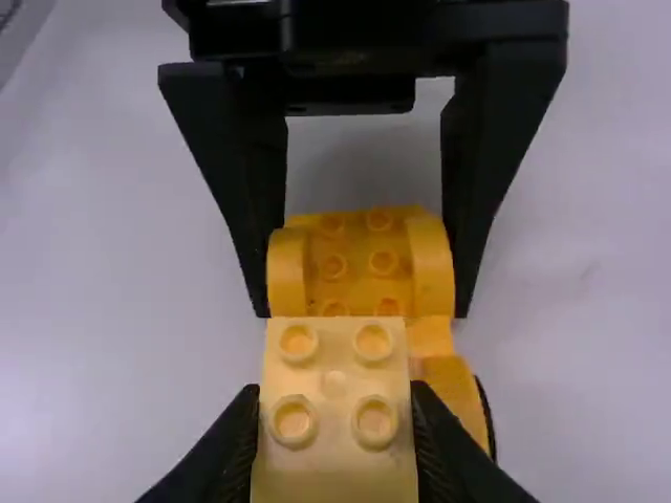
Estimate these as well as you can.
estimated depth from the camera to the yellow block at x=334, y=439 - 8.1 cm.
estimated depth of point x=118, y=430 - 13.8 cm.
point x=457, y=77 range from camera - 11.5 cm.
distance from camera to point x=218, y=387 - 14.1 cm.
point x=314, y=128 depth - 20.0 cm.
